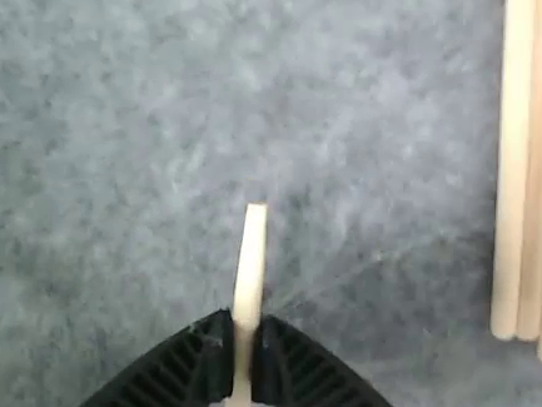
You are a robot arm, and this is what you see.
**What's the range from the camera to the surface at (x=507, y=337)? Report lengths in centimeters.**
Roughly 13.4 centimetres

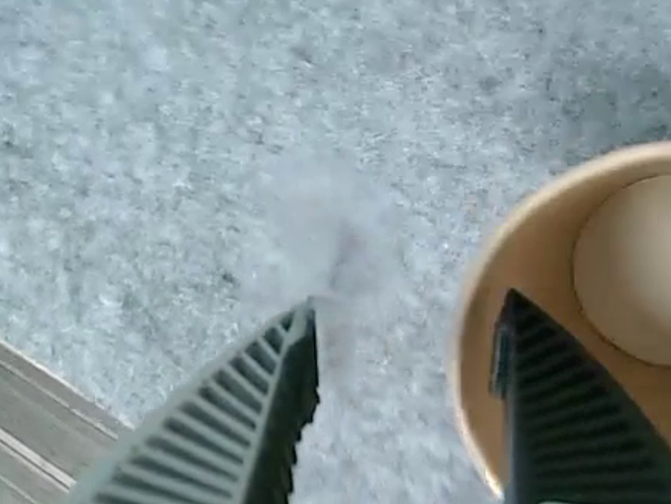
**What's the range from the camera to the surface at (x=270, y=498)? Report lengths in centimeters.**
Roughly 9.6 centimetres

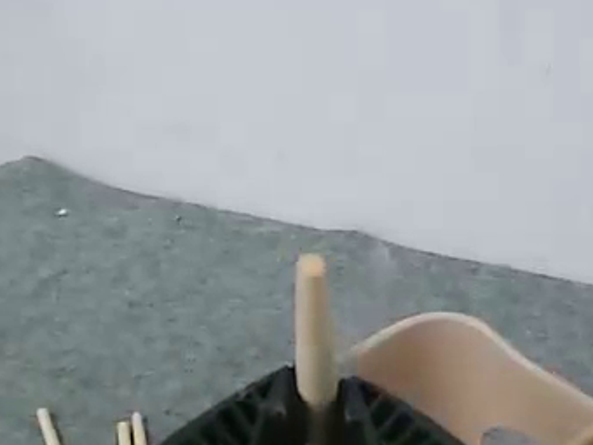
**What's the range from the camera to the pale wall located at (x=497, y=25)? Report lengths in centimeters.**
Roughly 44.1 centimetres

